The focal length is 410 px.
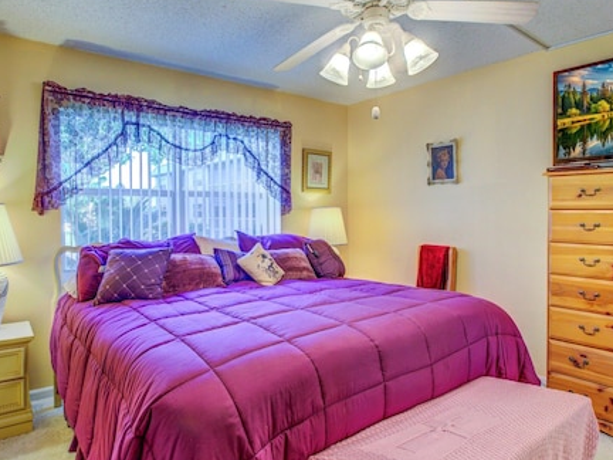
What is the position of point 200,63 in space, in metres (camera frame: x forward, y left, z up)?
(3.29, 0.86, 1.35)

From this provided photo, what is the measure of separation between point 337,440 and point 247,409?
425 millimetres

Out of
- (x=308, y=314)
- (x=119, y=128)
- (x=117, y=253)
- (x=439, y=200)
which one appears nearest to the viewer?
(x=308, y=314)

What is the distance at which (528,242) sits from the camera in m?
3.27

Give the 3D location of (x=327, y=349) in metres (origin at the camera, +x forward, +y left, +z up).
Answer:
(1.63, -0.08, -0.47)

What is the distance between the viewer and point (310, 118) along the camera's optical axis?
14.4ft

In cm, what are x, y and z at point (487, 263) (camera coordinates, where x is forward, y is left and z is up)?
(353, -150, -28)

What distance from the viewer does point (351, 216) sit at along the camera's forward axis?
4716 millimetres

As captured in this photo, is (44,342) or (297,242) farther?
(297,242)

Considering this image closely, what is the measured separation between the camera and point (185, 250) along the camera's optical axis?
10.1 ft

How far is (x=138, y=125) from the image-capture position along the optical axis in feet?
10.5

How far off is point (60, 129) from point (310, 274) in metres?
2.11

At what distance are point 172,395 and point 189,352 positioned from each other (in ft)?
0.77

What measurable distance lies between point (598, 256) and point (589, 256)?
44 millimetres

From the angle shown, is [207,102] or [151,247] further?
[207,102]

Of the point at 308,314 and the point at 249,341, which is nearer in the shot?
the point at 249,341

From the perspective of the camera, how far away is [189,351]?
61.1 inches

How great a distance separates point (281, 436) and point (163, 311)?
103cm

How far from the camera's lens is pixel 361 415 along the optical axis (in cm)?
163

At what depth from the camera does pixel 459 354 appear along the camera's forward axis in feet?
6.76

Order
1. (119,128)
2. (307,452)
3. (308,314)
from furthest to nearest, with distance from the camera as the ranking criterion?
(119,128)
(308,314)
(307,452)

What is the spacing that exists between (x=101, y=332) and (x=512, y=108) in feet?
10.8

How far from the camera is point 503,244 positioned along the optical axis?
3.43 meters
